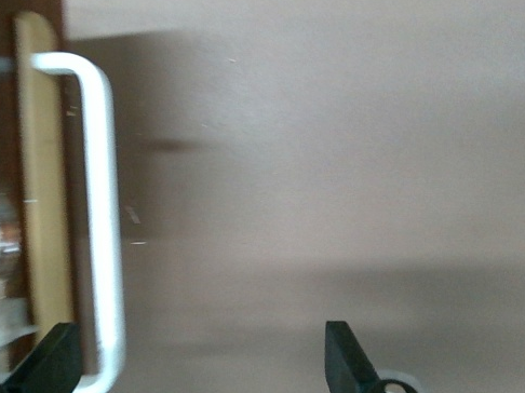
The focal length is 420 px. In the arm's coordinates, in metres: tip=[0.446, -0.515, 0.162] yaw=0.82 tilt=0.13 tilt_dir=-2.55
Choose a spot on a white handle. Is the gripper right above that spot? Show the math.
White handle: pixel (97, 96)
Where the gripper would land: (244, 238)
Offset right in the image ≈ -0.055 m
Offset up in the image ≈ 0.097 m
Image right, in the arm's axes = (cos(yaw), sin(yaw)) = (cos(0.82), sin(0.82)) = (0.682, 0.731)
Image up, in the arm's axes = (-sin(yaw), cos(yaw)) = (-0.731, 0.682)
Move = offset right · image right + offset up · image up = -0.055 · (0.682, 0.731) + 0.097 · (-0.731, 0.682) = (-0.108, 0.026) m
Target = tip + move = (0.446, -0.515) + (-0.108, 0.026) = (0.338, -0.489) m
Length of the move = √((-0.108)² + 0.026²) = 0.111 m
Lined up (within 0.02 m)? 0.111 ≥ 0.02, so no
